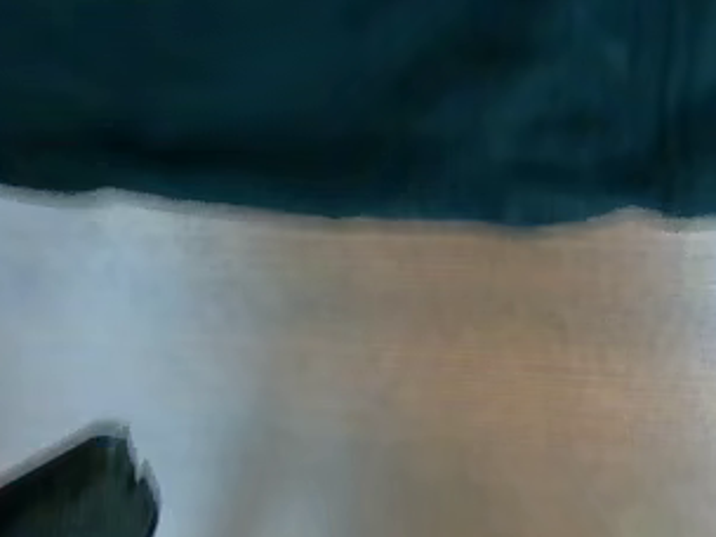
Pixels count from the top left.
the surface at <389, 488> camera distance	245 millimetres
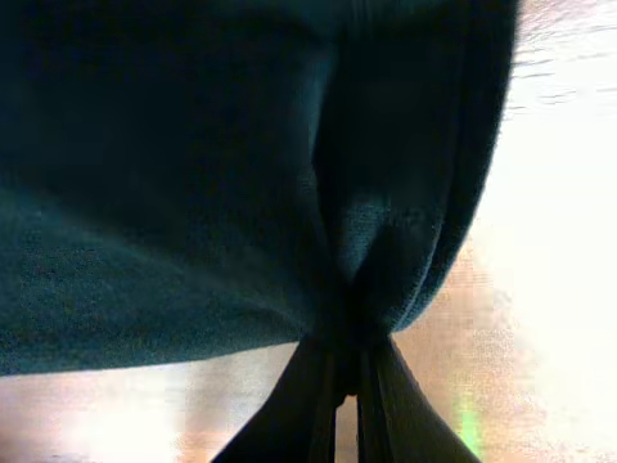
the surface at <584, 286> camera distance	148 millimetres
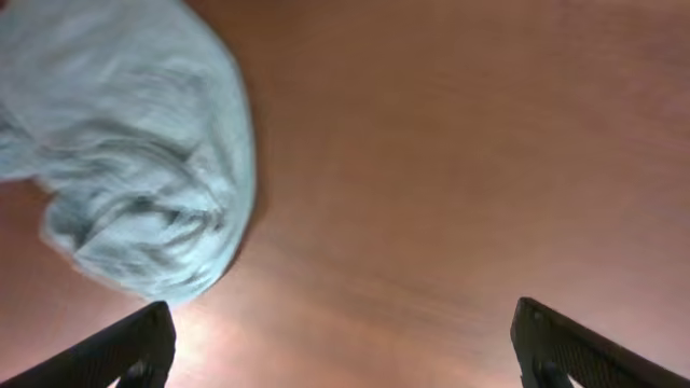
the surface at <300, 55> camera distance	287 millimetres
